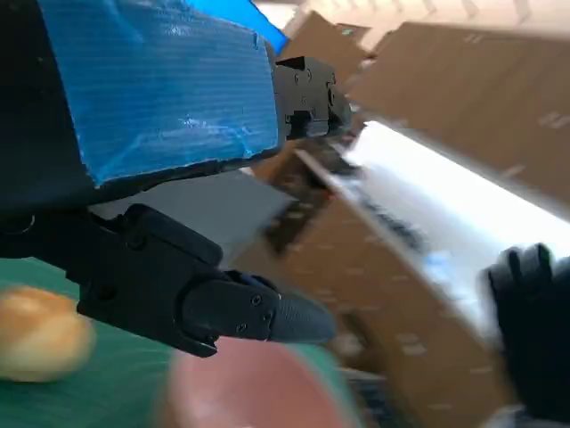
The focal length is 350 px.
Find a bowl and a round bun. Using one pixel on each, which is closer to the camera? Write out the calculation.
Bowl: pixel (258, 392), depth ≈ 38.7 cm
Round bun: pixel (40, 334), depth ≈ 26.1 cm
Compare the depths: 26.1 < 38.7
Closer: round bun
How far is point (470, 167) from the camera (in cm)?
218.4
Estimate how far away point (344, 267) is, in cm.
241.8
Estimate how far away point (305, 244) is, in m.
2.824
